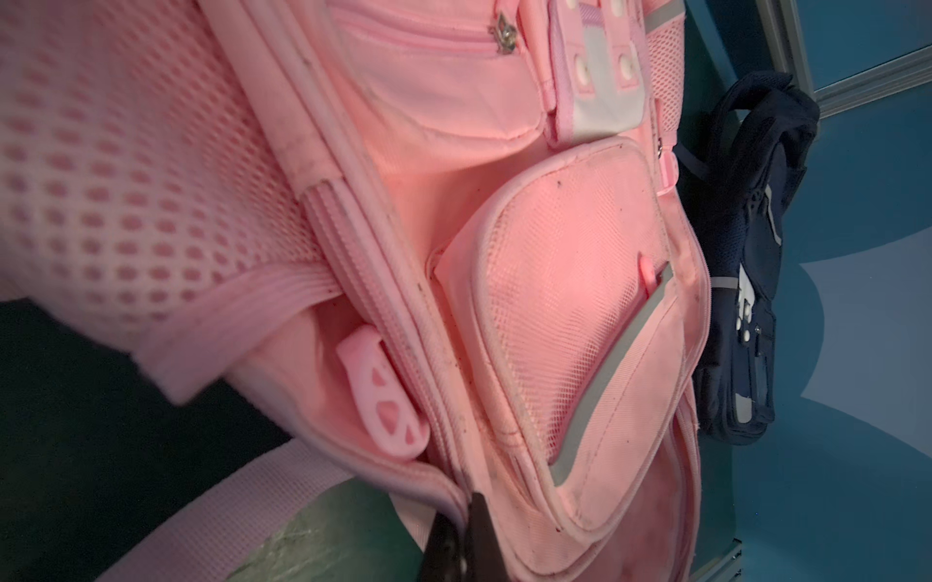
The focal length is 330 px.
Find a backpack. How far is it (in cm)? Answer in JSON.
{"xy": [752, 172], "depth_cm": 33.9}
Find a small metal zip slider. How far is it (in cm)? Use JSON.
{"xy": [503, 31], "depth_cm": 12.2}
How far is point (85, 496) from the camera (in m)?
0.096
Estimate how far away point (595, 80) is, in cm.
16.2
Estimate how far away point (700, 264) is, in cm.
26.9
